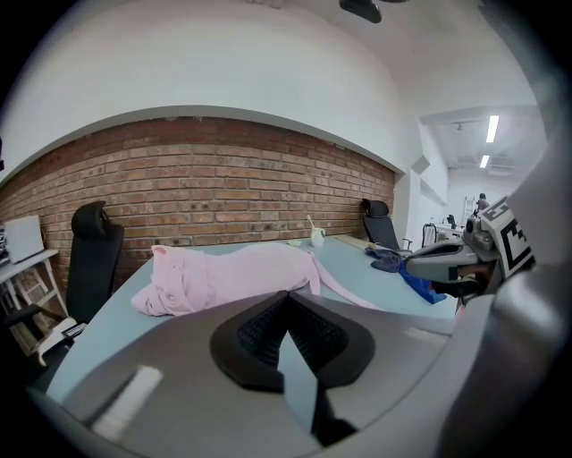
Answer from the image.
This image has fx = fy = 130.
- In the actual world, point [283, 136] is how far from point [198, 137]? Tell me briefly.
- A straight line from point [283, 136] to point [198, 137] would be 0.478 meters long.
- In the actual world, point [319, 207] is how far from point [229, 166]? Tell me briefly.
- A straight line from point [319, 207] to point [229, 166] would be 0.620 meters long.
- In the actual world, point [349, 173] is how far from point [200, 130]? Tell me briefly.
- A straight line from point [349, 173] to point [200, 130] would be 1.058 meters long.
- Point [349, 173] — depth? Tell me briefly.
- From the viewpoint of this photo, point [349, 173] is 0.985 meters away.
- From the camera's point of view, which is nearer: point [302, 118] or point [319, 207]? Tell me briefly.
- Point [302, 118] and point [319, 207] differ in depth, and the closer of them is point [302, 118].
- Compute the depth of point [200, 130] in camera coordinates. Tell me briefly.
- The z-distance from the camera to point [200, 130] is 0.540 meters.
